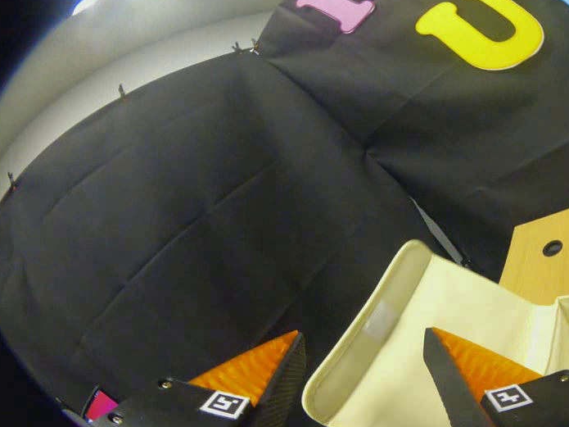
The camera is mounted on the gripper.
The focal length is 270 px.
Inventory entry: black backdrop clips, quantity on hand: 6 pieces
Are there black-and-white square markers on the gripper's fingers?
Yes, one on each finger.
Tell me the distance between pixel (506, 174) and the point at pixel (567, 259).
Around 36.0 cm.
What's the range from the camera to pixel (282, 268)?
Around 69.9 cm.
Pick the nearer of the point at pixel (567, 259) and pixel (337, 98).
The point at pixel (567, 259).
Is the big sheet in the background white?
No, it's black.
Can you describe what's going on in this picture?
A gripper with orange pads and black-and-white square markers is reaching toward a cream-colored, open item that looks like a case or a soft box. Behind it hangs a large, creased black sheet held by clips along its upper edge, with pink and yellow letter-like shapes near the top. A piece of light wood with a dark round hole is at the right.
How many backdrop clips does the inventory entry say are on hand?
The entry lists 6 pieces on hand.
